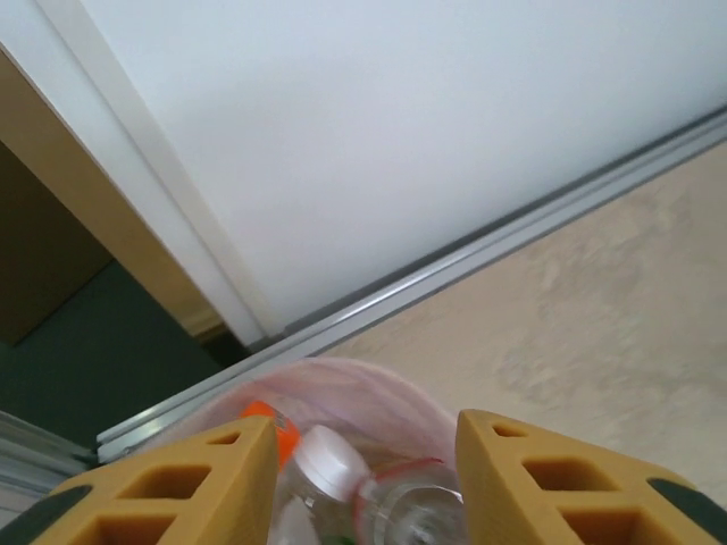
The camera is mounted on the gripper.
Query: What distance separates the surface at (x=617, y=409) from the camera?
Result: 45.6 centimeters
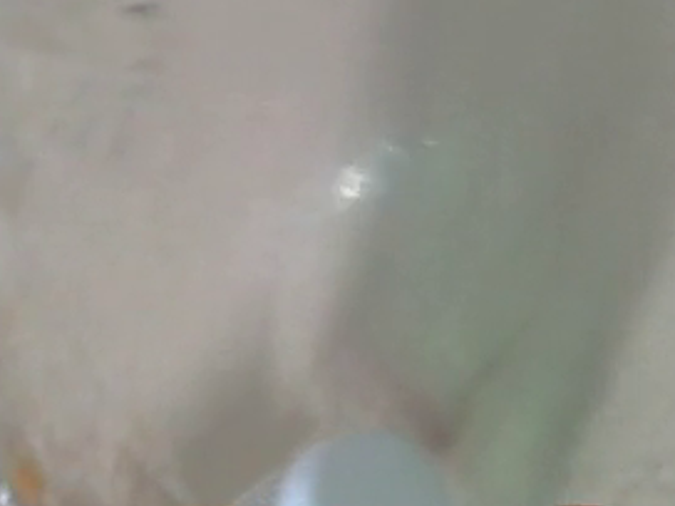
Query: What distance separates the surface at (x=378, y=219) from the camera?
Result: 24.9 centimeters
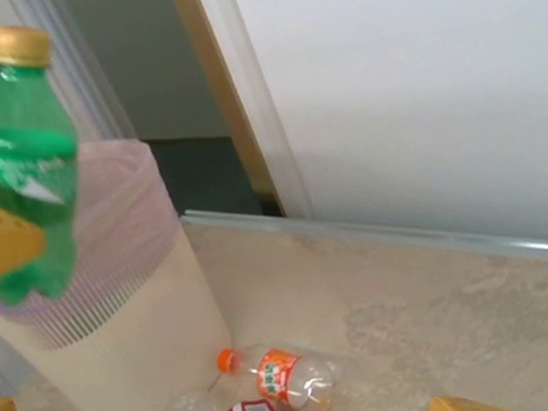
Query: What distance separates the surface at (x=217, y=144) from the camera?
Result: 330.1 centimeters
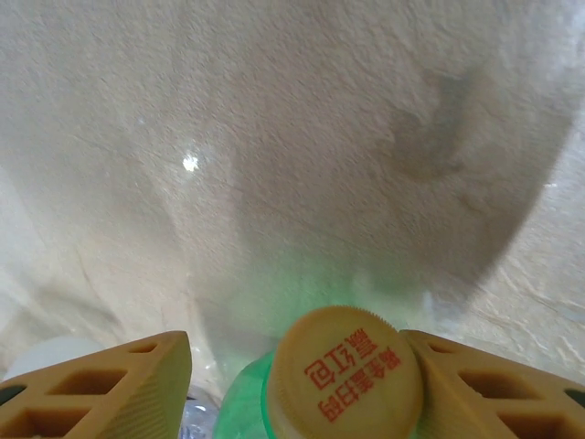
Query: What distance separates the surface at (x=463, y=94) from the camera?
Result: 5.7 centimeters
